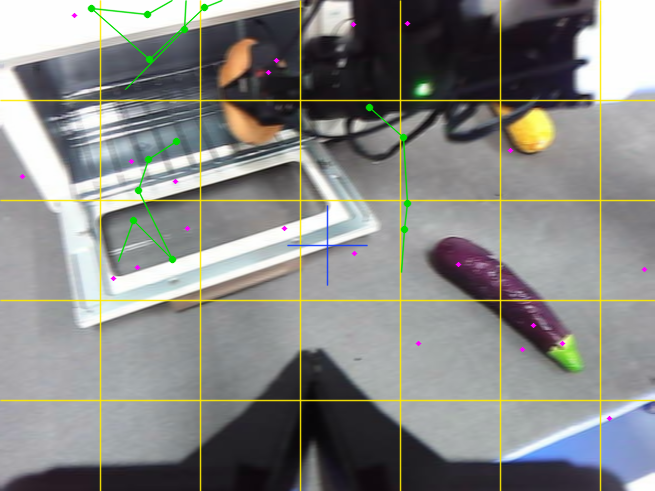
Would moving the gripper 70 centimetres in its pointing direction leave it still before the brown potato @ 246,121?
Nope
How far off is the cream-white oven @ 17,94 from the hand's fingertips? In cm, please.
Close to 40.9 centimetres.
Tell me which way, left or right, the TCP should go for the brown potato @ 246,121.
That's left.
